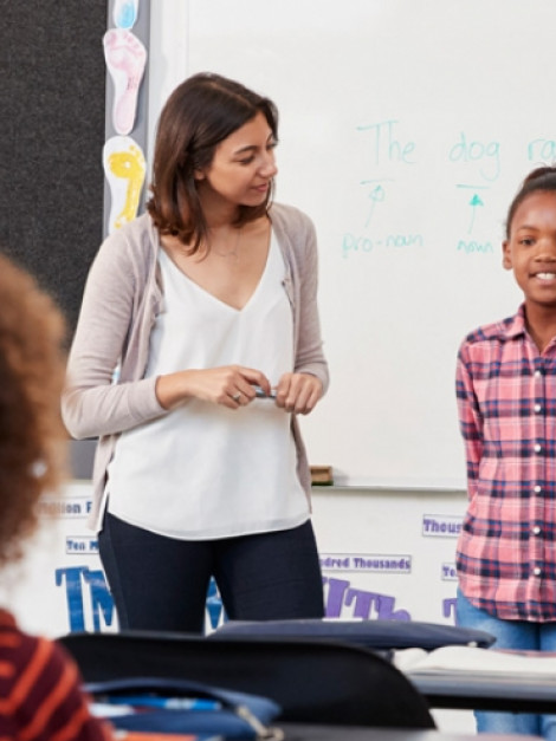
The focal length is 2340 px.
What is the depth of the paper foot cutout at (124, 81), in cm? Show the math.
Opposite edges: (115, 28), (128, 135)
Real size ≈ 21.0 cm
Size in the image = √((128 − 115)² + (135 − 28)²) = 108 px
Distance from the camera = focal length × real size ÷ size in the image = 2340 × 21.0 ÷ 108 = 455.0 cm
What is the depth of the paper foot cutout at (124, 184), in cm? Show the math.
Opposite edges: (120, 135), (127, 222)
Real size ≈ 17.1 cm
Size in the image = √((127 − 120)² + (222 − 135)²) = 87 px
Distance from the camera = focal length × real size ÷ size in the image = 2340 × 17.1 ÷ 87 = 459.9 cm
